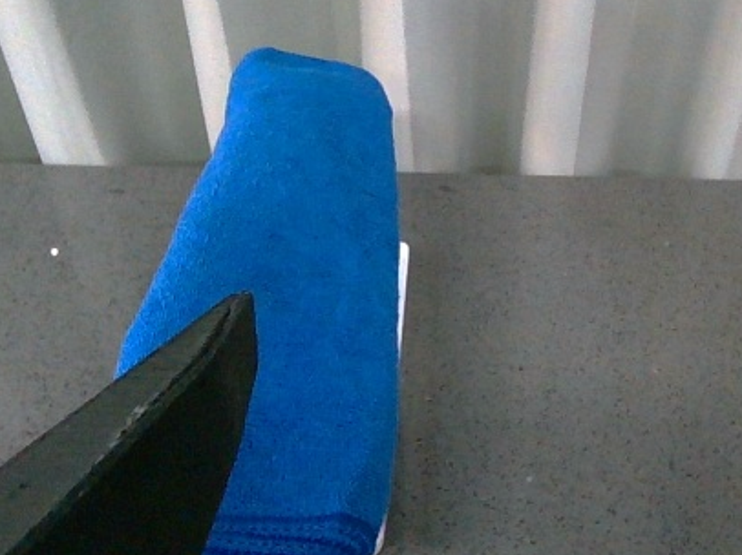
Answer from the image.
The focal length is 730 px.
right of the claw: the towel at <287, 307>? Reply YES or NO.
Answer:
NO
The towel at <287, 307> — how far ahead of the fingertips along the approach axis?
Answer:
0.16 metres or so.
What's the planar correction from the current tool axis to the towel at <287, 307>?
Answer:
Shift 0.09 metres to the left and 0.13 metres down.
